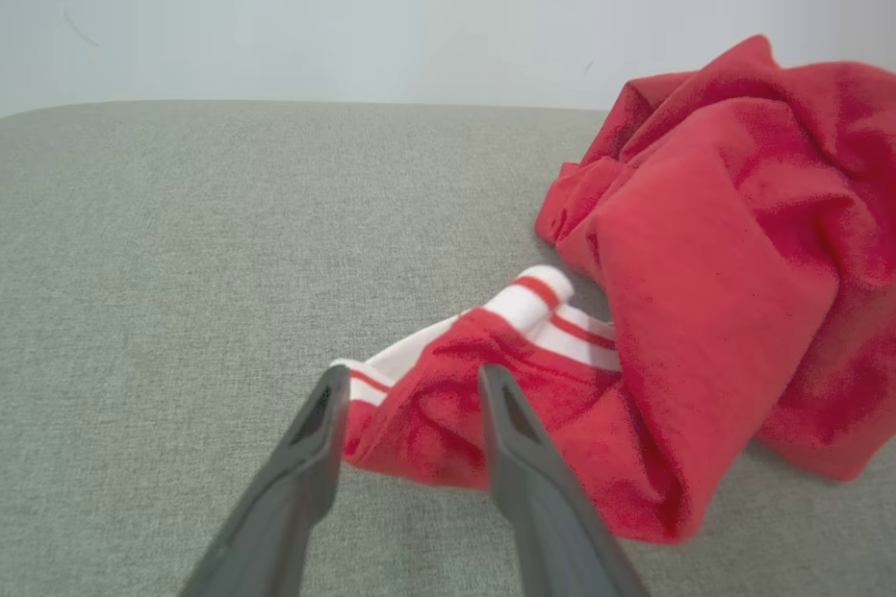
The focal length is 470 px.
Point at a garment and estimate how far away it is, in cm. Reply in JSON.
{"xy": [765, 210], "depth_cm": 13.3}
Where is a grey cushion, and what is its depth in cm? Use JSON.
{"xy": [81, 309], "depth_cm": 19.6}
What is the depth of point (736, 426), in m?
0.116
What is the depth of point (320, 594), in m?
0.138
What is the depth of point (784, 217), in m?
0.134
